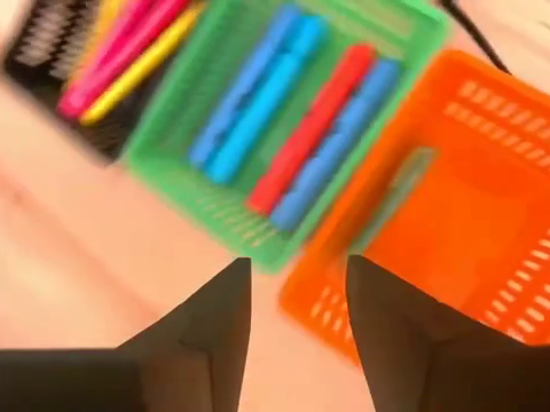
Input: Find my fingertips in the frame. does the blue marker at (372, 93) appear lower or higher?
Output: higher
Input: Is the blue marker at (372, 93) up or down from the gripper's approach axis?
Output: up
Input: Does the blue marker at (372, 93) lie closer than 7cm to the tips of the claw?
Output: no
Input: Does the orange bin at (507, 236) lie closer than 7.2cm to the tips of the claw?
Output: no
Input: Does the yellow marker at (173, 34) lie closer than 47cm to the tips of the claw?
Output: yes
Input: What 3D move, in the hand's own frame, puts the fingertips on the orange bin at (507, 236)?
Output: right: 13.0cm, then down: 3.5cm, then forward: 10.0cm
